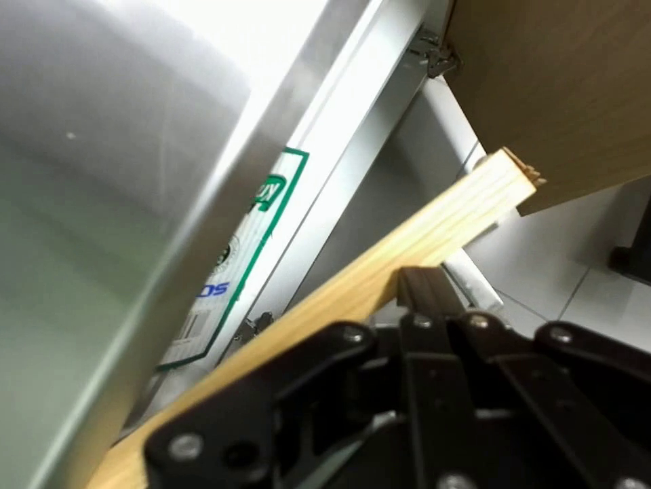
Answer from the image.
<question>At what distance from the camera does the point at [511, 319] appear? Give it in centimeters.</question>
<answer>96 cm</answer>
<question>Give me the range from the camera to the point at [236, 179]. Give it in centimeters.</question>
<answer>14 cm</answer>
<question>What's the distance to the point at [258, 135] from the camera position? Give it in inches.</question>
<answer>5 in</answer>
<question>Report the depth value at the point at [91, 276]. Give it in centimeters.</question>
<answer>13 cm</answer>
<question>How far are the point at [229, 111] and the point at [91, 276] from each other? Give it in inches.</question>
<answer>2 in</answer>
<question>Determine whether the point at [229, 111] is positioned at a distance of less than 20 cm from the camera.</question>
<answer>yes</answer>
